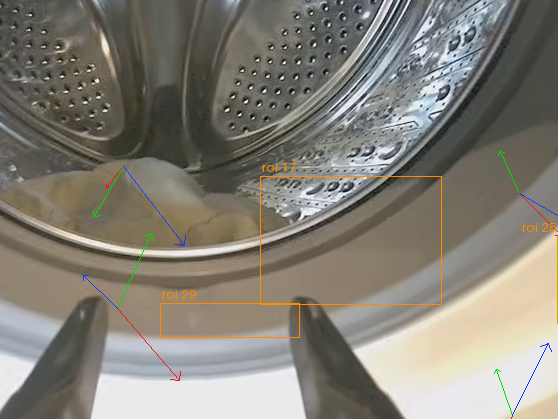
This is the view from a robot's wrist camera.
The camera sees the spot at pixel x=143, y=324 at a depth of 224 mm.
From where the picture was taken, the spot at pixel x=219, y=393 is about 235 mm away.
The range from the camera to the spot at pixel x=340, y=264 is 246 mm.
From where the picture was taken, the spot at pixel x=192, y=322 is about 231 mm away.
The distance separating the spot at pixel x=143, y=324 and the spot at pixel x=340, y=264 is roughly 104 mm.
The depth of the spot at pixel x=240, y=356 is 229 mm.
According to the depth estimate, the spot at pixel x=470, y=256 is 214 mm from the camera.
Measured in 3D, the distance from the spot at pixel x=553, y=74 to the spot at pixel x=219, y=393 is 202 mm.
